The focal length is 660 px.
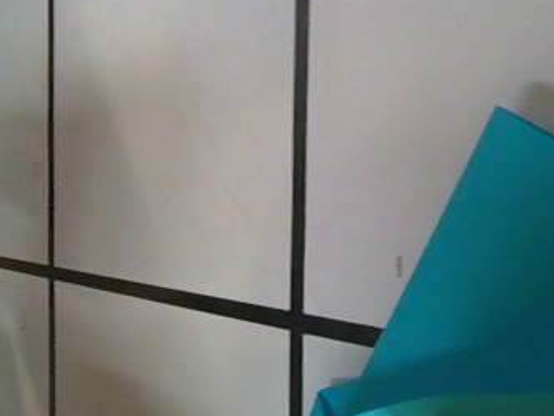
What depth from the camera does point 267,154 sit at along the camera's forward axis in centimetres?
13.7

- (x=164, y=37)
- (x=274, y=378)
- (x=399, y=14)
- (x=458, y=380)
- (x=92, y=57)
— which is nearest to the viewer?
(x=458, y=380)

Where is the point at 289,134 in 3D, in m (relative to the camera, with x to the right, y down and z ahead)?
(0.003, -0.015, 0.133)

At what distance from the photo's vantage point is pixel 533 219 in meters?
0.09

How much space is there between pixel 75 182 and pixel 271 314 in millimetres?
82

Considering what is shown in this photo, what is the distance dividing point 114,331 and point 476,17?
124 mm

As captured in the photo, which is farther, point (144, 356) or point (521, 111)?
point (144, 356)

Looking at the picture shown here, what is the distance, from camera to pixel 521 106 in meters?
0.10

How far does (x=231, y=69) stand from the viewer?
5.71 inches

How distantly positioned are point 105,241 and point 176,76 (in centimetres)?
5.1

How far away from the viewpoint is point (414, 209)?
112 mm

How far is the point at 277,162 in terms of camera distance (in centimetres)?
13.5

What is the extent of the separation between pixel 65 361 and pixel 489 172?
0.15 m

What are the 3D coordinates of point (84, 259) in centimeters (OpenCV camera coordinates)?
(-5.2, 1.4, 19.0)

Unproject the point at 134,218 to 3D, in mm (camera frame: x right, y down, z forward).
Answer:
(-35, 3, 173)

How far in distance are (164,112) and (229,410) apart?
0.07 metres

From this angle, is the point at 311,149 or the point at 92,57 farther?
the point at 92,57

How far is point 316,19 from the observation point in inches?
5.02

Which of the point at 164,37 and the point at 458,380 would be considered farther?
the point at 164,37

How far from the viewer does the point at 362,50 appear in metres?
0.12

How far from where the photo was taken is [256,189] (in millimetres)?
140

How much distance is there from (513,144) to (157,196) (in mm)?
95

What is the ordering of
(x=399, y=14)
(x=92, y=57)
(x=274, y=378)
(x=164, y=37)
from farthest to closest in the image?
(x=92, y=57) > (x=164, y=37) > (x=274, y=378) > (x=399, y=14)
